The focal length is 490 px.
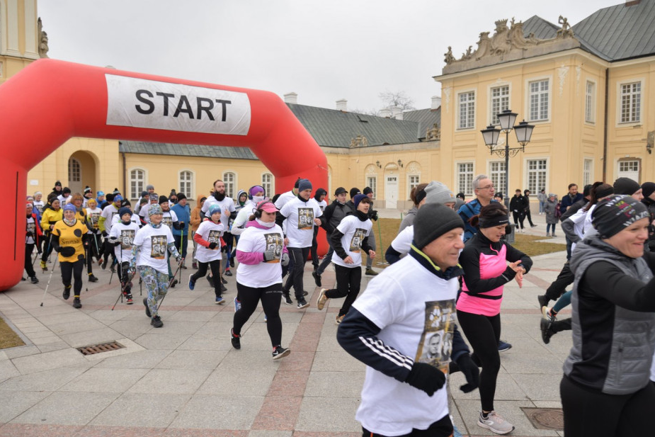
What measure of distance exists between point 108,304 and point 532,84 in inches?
1153

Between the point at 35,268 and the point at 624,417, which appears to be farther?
the point at 35,268

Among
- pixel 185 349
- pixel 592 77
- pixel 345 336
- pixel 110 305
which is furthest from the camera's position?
pixel 592 77

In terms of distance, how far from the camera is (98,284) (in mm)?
10940

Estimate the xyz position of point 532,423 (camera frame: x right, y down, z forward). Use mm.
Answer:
(1682, 1688, 4057)

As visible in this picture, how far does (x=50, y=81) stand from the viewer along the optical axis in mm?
9648

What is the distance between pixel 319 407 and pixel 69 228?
6.25 meters

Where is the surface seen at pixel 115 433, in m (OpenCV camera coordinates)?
(-1.72, 1.75, 3.98)

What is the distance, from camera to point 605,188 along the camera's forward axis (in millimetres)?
6300

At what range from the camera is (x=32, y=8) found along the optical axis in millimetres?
24766

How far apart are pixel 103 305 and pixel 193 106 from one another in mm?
5150

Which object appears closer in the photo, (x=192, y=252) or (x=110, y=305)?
(x=110, y=305)

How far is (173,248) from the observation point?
7.86m

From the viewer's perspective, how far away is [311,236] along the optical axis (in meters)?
8.85

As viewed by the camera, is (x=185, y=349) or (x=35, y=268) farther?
(x=35, y=268)

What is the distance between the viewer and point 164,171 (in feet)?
111

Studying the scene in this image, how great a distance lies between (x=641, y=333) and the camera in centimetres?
241

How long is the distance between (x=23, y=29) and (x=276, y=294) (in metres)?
25.8

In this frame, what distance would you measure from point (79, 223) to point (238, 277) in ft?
14.7

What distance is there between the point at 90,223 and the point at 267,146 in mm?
4821

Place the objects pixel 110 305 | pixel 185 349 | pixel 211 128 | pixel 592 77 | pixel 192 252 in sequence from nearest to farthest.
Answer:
pixel 185 349, pixel 110 305, pixel 211 128, pixel 192 252, pixel 592 77

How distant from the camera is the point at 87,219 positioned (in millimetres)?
11791

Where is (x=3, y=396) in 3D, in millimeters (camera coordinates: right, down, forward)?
(-3143, 1729, 4755)
